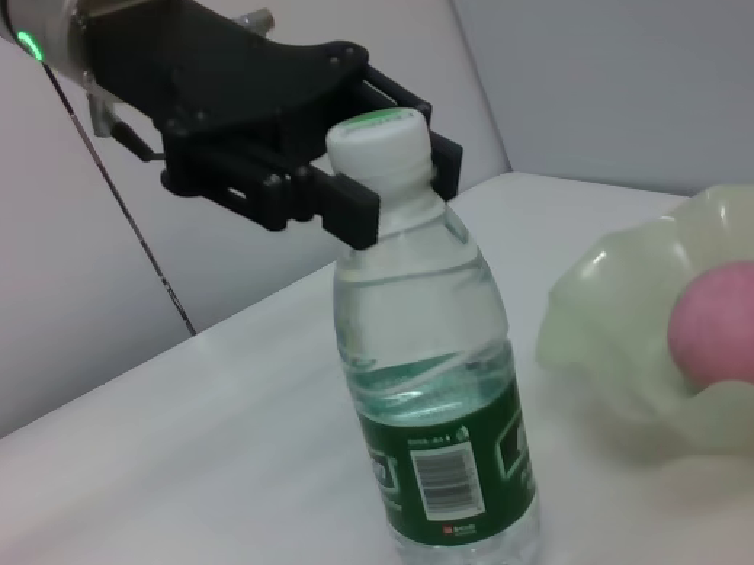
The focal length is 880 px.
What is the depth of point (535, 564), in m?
0.379
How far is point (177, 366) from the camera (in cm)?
75.0
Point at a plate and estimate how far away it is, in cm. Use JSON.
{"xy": [618, 353], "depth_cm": 46.0}
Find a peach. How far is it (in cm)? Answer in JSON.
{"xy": [741, 323], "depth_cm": 39.1}
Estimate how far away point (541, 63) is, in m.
0.742
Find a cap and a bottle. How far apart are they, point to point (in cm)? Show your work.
Cap: at (375, 135), depth: about 28.3 cm
Bottle: at (435, 382), depth: about 30.4 cm
Difference across the image: about 8.3 cm
Depth difference = 30.4 - 28.3 = 2.1 cm
Distance = sqrt(difference across the image^2 + depth difference^2) = sqrt(8.3^2 + 2.1^2) = 8.6 cm
